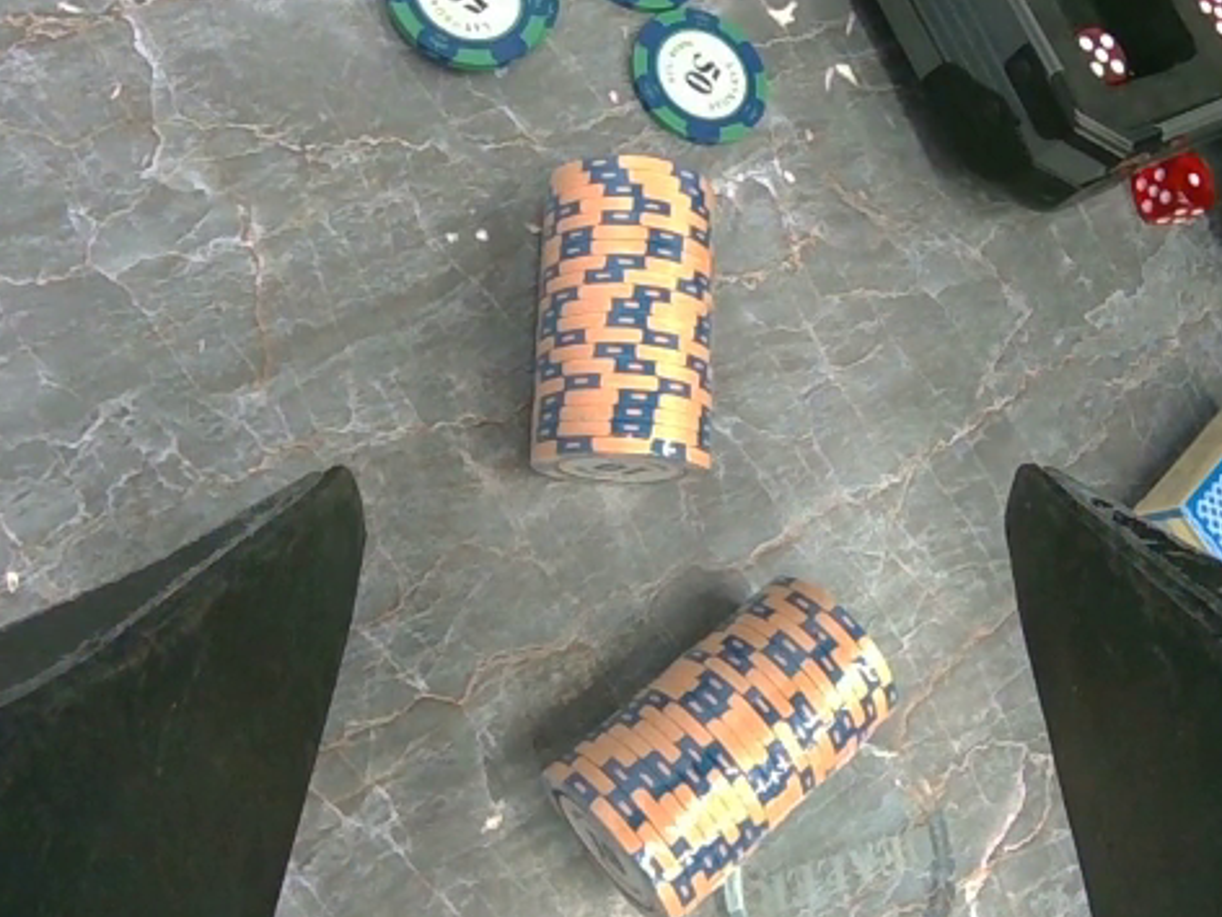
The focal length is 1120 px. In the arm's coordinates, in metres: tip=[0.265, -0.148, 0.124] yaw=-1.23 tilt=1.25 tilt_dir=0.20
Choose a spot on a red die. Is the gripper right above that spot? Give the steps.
Red die: pixel (1179, 192)
Spot straight below the gripper: (491, 599)
Gap right in the image ≈ 0.210 m
Gap up in the image ≈ 0.134 m
Image right, in the arm's axes = (cos(yaw), sin(yaw)) = (cos(-1.23), sin(-1.23)) = (0.334, -0.942)
Image up, in the arm's axes = (-sin(yaw), cos(yaw)) = (0.942, 0.334)
Move = gap right * image right + gap up * image up = 0.210 * (0.334, -0.942) + 0.134 * (0.942, 0.334) = (0.196, -0.153) m
Target = tip + move = (0.265, -0.148) + (0.196, -0.153) = (0.461, -0.301) m
Distance to move = sqrt(0.196^2 + (-0.153)^2) = 0.249 m
Lined up (within 0.02 m)? 0.249 >= 0.02, so no
